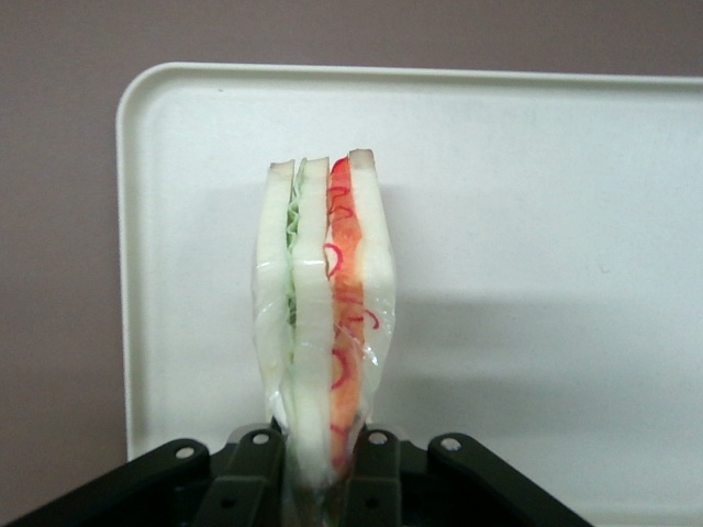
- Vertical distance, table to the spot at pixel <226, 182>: 0.0 cm
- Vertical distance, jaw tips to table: 9.3 cm
